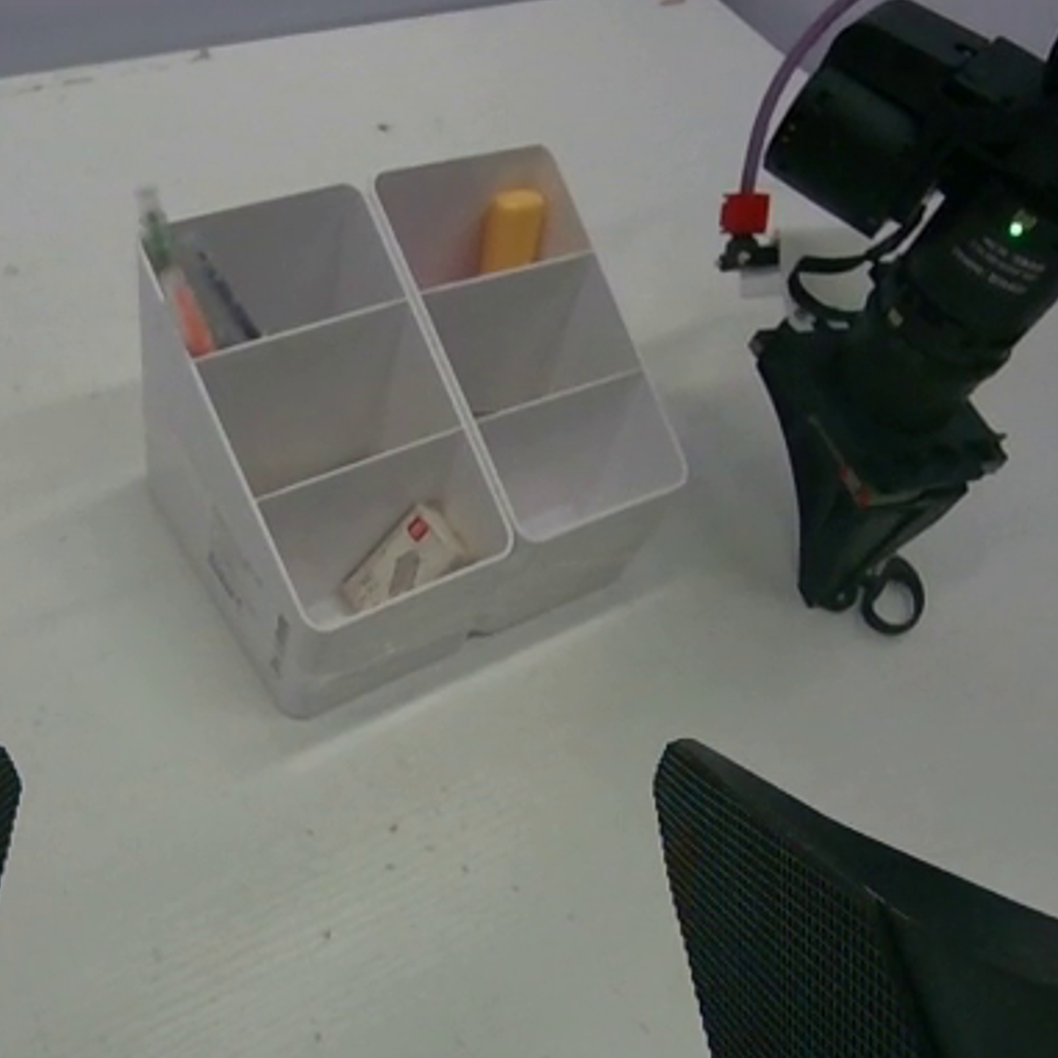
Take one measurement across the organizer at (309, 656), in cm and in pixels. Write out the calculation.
Real size ≈ 19.3 cm
Edge pixels: (295, 196), (489, 635)
Size in pixels = sqrt((489 - 295)^2 + (635 - 196)^2) = 480 px
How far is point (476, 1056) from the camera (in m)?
0.38
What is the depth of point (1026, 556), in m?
0.57
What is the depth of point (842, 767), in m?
0.48
